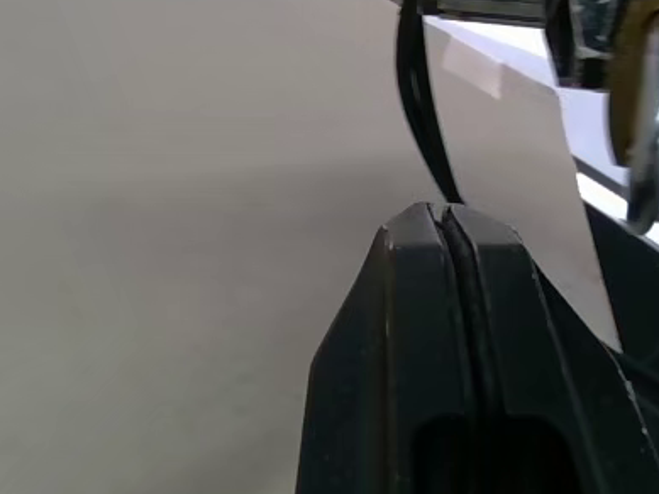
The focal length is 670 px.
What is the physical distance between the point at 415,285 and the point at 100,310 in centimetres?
14.5

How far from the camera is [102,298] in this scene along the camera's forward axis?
0.200 m

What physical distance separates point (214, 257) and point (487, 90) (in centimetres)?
37.8

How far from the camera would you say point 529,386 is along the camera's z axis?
0.204ft

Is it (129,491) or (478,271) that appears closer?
(478,271)

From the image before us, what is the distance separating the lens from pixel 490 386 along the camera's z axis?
63mm

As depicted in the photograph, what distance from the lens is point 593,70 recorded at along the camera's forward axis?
9.1cm

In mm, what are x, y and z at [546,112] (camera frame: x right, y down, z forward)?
(193, -120, 575)

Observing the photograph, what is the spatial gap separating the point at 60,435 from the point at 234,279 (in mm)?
82

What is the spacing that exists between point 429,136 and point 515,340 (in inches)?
5.81

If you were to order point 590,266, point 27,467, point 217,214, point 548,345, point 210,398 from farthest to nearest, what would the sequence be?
1. point 590,266
2. point 217,214
3. point 210,398
4. point 27,467
5. point 548,345

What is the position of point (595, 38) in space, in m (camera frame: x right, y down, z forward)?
(0.039, -0.030, 0.092)

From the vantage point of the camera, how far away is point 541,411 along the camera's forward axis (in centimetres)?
6.0

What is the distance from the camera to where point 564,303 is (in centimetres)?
7.3

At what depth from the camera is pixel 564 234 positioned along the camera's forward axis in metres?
0.383

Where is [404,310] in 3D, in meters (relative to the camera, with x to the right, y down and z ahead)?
(0.008, 0.007, 0.070)

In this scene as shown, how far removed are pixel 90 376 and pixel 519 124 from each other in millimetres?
419

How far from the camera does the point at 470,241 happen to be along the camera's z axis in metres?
0.080

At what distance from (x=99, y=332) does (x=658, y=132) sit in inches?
6.17

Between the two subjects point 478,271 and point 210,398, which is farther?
point 210,398

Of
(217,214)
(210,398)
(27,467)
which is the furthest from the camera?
(217,214)

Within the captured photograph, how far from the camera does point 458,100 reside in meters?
0.492

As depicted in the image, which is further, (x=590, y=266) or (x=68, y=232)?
(x=590, y=266)
